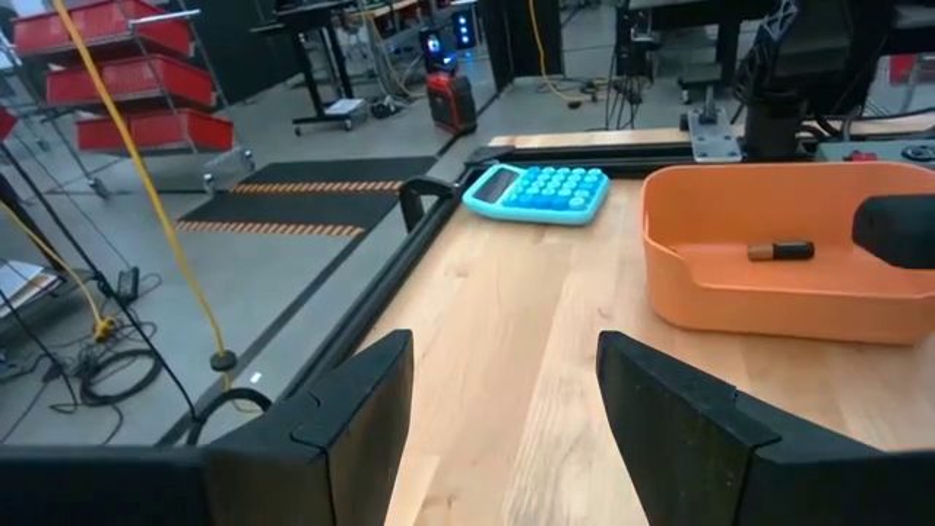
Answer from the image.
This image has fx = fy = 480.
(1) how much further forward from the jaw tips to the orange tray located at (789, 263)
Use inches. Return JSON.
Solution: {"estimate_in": 11.2}
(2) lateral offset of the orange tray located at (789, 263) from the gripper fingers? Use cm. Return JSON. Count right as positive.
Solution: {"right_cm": 26.2}
